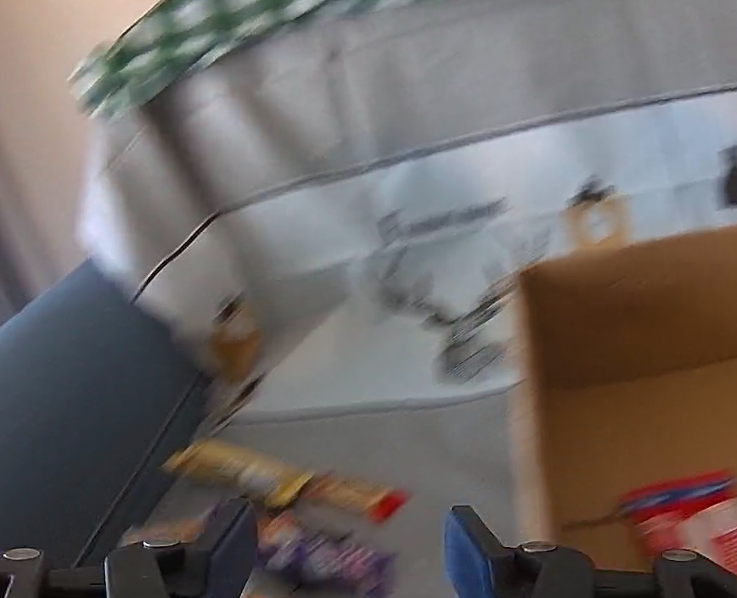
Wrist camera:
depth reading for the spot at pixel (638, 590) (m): 0.08
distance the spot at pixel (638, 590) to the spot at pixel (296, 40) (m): 0.66
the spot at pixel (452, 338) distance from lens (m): 0.62
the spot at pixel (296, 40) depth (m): 0.64
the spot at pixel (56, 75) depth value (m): 0.87
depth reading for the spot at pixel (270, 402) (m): 0.59
